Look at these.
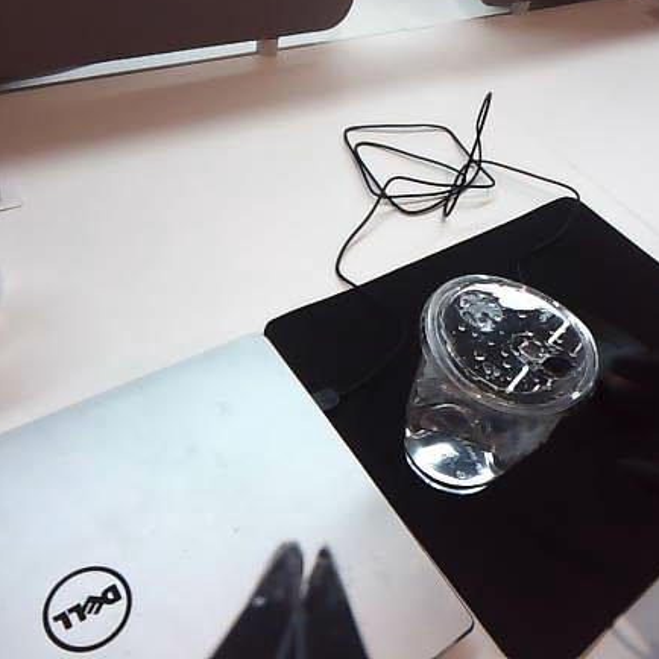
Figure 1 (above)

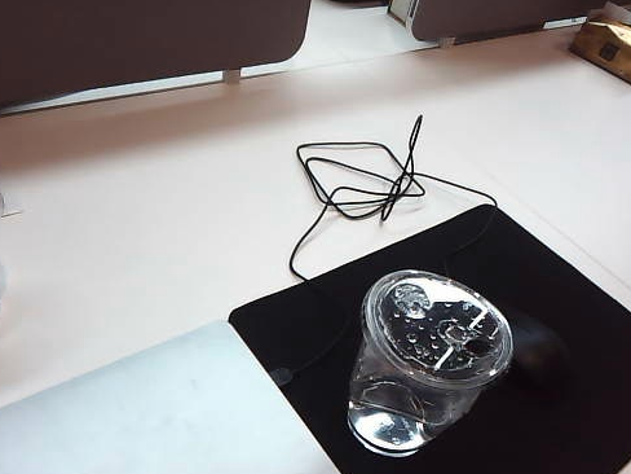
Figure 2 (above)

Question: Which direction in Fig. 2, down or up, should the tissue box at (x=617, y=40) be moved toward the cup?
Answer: Down.

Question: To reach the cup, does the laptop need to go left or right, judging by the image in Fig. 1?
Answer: Right.

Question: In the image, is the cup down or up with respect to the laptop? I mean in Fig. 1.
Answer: Up.

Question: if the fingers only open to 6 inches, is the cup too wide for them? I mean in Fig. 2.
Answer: No.

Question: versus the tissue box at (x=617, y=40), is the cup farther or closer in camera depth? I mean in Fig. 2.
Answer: Closer.

